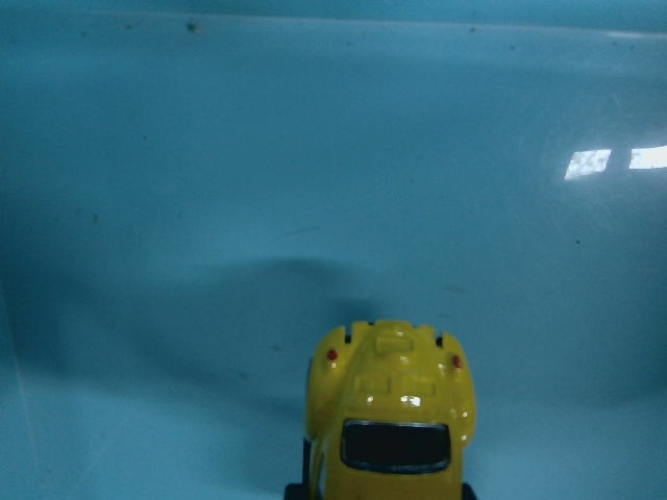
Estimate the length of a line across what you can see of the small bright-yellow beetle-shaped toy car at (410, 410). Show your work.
Real size ~ 4.3 cm
Endpoints: (306, 410), (474, 410)
Size in pixels = 474 - 306 = 168 px
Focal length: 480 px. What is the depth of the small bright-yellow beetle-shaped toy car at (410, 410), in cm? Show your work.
Distance = focal length * real size / size in pixels = 480 * 4.3 / 168 = 12.3 cm
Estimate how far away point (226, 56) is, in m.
0.152
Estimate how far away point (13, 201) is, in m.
0.172
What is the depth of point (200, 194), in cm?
16.7
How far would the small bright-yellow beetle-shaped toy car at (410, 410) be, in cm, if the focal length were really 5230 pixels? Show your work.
Distance = focal length * real size / size in pixels = 5230 * 4.3 / 168 = 133.9 cm
